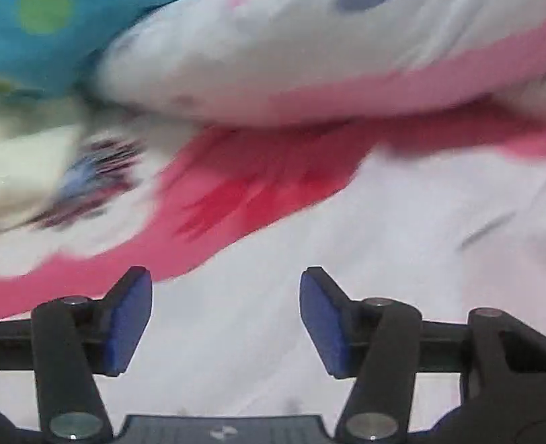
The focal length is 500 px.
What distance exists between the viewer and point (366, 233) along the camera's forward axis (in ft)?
1.11

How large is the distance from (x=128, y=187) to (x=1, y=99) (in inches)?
7.90

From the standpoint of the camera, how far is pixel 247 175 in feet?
1.40

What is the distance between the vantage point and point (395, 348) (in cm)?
8.3

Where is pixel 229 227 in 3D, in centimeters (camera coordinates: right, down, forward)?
(-3.4, 0.4, 39.1)

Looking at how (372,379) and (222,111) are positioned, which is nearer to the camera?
(372,379)

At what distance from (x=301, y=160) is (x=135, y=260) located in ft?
0.53

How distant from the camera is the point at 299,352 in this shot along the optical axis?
0.950ft

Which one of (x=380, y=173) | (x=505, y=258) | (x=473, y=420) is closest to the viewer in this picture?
(x=473, y=420)

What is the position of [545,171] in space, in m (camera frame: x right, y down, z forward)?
(0.214, -0.033, 0.352)

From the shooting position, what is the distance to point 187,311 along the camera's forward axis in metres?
0.33

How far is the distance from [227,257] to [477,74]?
0.23 meters

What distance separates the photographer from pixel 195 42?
13.45 inches

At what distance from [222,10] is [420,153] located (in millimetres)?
195

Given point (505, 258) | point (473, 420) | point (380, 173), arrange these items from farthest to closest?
point (380, 173), point (505, 258), point (473, 420)

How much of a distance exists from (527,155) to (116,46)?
14.62 inches

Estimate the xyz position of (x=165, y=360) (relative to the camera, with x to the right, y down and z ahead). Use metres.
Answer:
(-0.065, 0.087, 0.300)

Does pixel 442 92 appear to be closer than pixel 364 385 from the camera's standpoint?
No

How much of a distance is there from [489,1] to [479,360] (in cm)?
29.7

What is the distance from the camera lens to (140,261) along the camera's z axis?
378 millimetres

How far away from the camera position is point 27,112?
1.600 ft

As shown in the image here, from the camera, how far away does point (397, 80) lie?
0.34m
